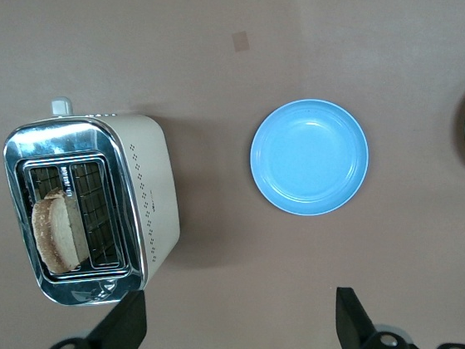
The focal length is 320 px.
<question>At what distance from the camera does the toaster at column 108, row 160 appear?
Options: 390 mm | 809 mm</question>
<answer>390 mm</answer>
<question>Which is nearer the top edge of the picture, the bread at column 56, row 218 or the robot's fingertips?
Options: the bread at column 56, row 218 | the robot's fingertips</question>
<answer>the bread at column 56, row 218</answer>
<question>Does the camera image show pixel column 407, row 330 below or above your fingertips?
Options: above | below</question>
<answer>below</answer>
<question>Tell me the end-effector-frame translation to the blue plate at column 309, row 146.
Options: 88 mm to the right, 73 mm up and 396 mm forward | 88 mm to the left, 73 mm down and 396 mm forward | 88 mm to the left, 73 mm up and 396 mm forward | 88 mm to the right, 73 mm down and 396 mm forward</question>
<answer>88 mm to the right, 73 mm up and 396 mm forward</answer>
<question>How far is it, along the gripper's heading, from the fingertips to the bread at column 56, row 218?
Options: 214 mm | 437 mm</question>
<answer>214 mm</answer>
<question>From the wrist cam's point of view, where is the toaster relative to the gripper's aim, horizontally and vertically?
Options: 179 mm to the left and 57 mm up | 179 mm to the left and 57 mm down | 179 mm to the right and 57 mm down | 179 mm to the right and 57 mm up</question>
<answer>179 mm to the left and 57 mm up</answer>
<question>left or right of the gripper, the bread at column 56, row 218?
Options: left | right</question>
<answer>left</answer>
